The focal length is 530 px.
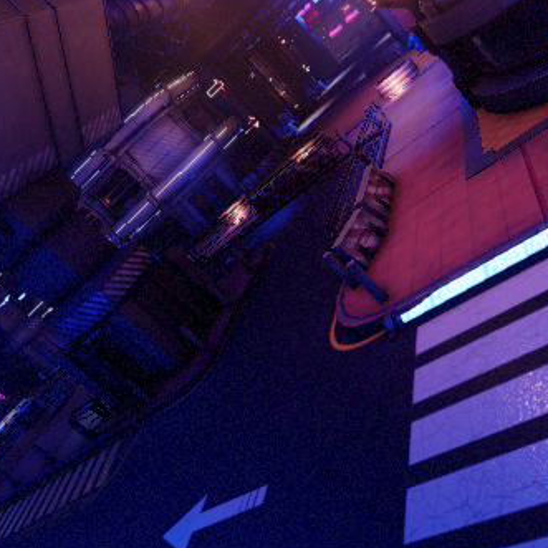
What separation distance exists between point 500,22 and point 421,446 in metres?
9.41

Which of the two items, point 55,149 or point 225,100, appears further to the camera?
point 225,100

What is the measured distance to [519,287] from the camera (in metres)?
7.94

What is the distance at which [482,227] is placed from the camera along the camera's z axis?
962 cm

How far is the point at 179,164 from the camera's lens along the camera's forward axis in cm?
3565

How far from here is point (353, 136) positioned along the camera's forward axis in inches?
979

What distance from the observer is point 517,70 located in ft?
38.8

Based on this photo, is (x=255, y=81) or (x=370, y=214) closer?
(x=370, y=214)

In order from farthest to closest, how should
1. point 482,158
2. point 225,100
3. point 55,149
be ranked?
1. point 225,100
2. point 55,149
3. point 482,158

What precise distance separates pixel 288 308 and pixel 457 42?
28.3 feet

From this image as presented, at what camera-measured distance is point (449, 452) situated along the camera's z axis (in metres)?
6.78

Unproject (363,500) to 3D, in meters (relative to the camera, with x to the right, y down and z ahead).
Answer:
(1.25, 3.01, 7.41)

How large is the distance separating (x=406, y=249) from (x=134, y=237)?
3058 centimetres

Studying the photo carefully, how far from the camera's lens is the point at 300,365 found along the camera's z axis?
11839mm

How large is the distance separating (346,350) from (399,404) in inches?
102

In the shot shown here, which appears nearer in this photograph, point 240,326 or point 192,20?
point 240,326

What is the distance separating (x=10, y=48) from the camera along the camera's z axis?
15721 mm

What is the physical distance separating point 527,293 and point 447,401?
6.62ft

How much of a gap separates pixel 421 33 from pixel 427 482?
1175cm

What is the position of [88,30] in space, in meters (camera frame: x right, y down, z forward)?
(-6.55, -8.80, 18.88)

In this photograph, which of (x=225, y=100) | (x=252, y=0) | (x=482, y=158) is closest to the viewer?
(x=482, y=158)

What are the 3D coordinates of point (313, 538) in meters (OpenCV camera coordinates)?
(0.60, 3.58, 7.66)

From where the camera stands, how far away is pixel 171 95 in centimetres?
3593
